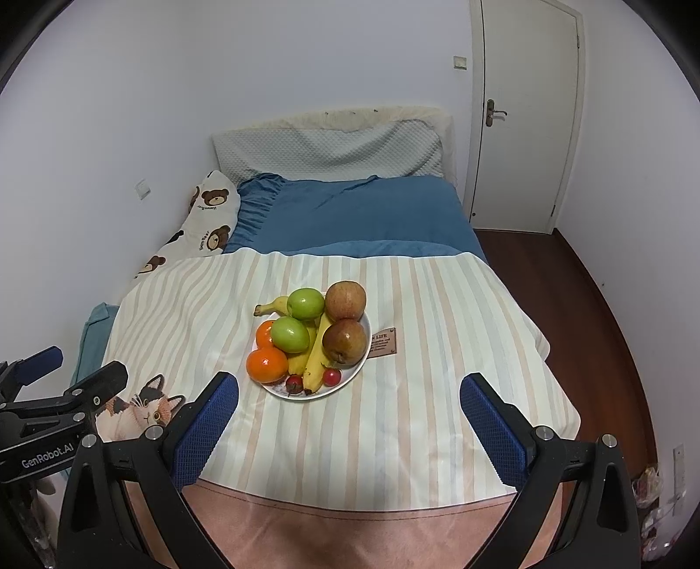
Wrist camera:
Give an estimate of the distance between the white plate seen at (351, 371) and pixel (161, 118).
About 60.0 in
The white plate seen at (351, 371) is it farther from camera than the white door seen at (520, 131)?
No
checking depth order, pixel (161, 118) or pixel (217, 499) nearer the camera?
Pixel (217, 499)
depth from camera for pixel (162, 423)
About 11.9 in
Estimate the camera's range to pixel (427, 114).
About 49.6 in
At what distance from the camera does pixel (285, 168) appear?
About 60.8 in
